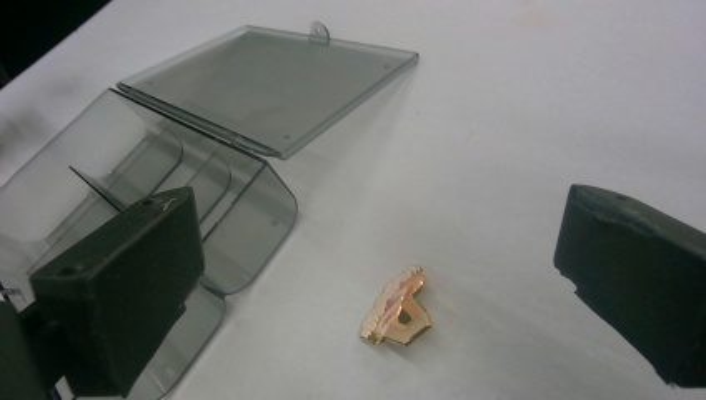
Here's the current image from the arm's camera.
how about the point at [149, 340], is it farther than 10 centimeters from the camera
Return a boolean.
False

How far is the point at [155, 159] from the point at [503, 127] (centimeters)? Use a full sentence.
The straight-line distance between the point at [155, 159] and the point at [503, 127] is 24.0 centimeters.

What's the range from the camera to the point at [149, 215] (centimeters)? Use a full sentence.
In this image, the depth of the point at [149, 215] is roughly 7.4 centimeters.

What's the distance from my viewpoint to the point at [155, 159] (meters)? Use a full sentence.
The point at [155, 159] has a depth from the camera of 0.269 meters.

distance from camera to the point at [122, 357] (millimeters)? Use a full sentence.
In camera coordinates, the point at [122, 357] has a depth of 61 millimeters.

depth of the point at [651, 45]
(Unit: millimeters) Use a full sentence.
The depth of the point at [651, 45] is 185 millimeters.

